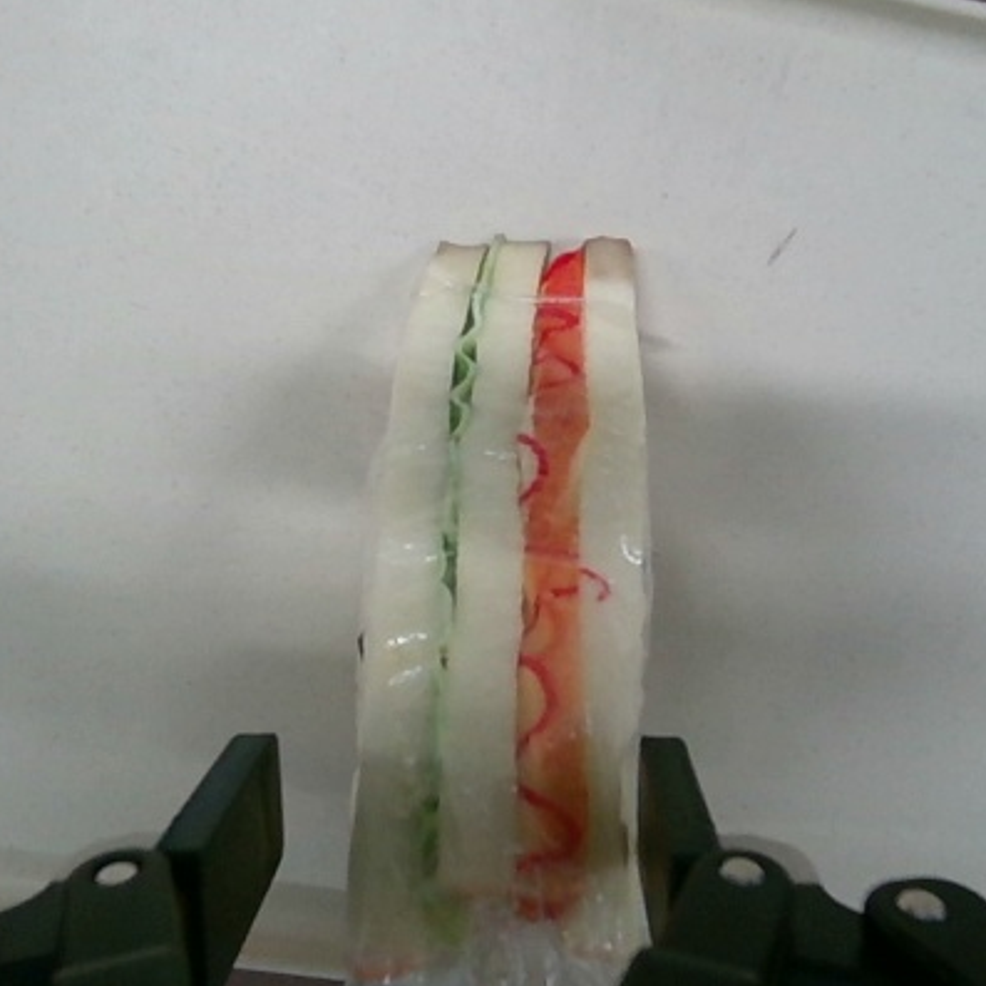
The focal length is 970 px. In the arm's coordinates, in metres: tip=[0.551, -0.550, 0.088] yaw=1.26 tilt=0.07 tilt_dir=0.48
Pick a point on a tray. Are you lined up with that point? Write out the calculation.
Tray: at (113, 142)
Spot straight below the gripper: (464, 776)
Offset right in the image ≈ -0.077 m
Offset up in the image ≈ 0.113 m
Image right, in the arm's axes = (cos(yaw), sin(yaw)) = (cos(1.26), sin(1.26)) = (0.306, 0.952)
Image up, in the arm's axes = (-sin(yaw), cos(yaw)) = (-0.952, 0.306)
Move = offset right * image right + offset up * image up = -0.077 * (0.306, 0.952) + 0.113 * (-0.952, 0.306) = (-0.131, -0.039) m
Goal = tip + move = (0.551, -0.550) + (-0.131, -0.039) = (0.420, -0.589) m
Length of the move = sqrt((-0.131)^2 + (-0.039)^2) = 0.137 m
Lined up (within 0.02 m)? 0.137 >= 0.02, so no
